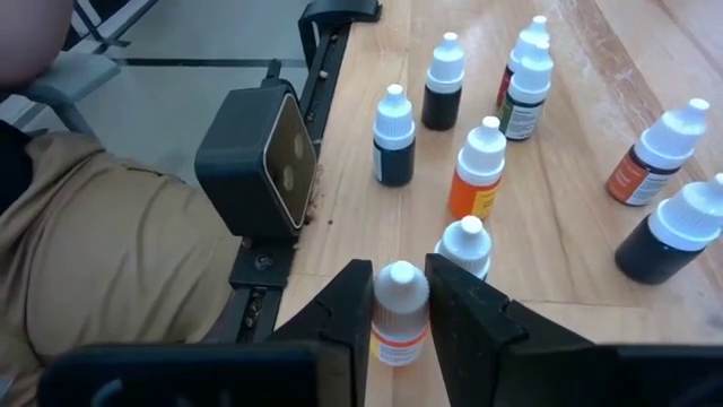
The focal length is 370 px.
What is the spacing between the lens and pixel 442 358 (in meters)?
0.090

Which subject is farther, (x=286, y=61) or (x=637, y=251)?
(x=286, y=61)

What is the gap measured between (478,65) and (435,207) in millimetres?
121

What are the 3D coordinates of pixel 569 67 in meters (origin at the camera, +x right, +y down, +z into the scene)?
(0.129, -0.086, 0.227)

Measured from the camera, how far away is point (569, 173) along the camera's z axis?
0.175 meters

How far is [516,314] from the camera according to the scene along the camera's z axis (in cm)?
6.9

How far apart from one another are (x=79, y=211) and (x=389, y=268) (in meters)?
0.475

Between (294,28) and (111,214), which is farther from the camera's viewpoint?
(294,28)

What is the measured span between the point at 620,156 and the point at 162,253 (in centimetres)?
44.1

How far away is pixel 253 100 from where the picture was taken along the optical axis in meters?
0.139

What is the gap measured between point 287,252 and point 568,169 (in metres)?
0.139

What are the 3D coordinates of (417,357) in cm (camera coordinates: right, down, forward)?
(1.9, 5.4, 12.9)

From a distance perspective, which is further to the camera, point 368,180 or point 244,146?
point 368,180

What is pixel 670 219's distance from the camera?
119mm

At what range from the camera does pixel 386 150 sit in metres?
0.159

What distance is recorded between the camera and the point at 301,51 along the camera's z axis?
1886mm

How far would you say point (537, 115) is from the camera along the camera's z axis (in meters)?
0.179

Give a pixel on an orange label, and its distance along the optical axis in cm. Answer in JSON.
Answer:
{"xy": [399, 349], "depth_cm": 10.8}
